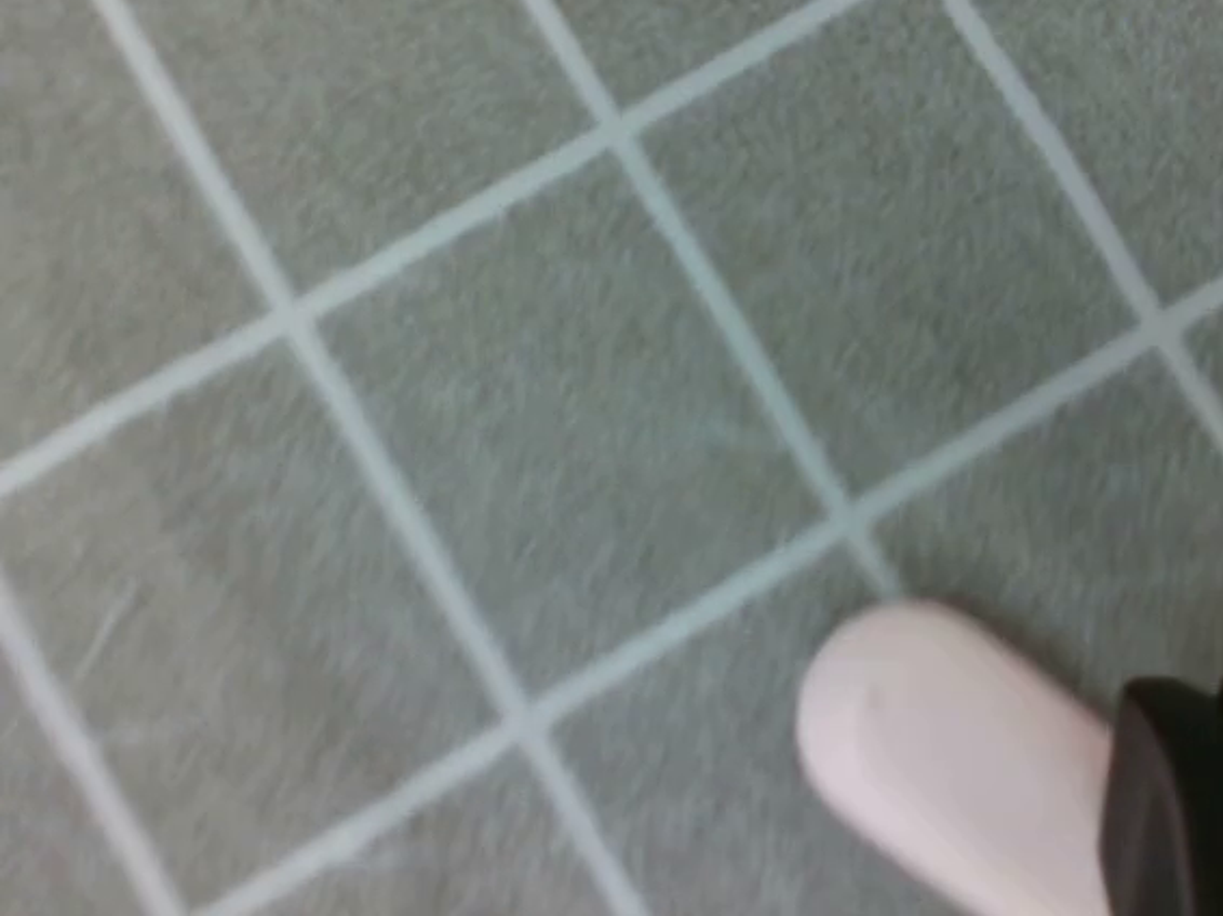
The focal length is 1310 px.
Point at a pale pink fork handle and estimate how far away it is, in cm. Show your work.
Pixel: (938, 742)
Opposite edges: (901, 863), (1045, 676)
Size in the image = √((1045 - 901)² + (863 - 676)²) = 236 px
Physical size ≈ 2.5 cm
Depth = focal length × physical size / size in the image = 1310 × 2.5 / 236 = 13.9 cm
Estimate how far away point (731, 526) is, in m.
0.15
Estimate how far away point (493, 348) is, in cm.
14.8
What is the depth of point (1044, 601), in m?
0.15
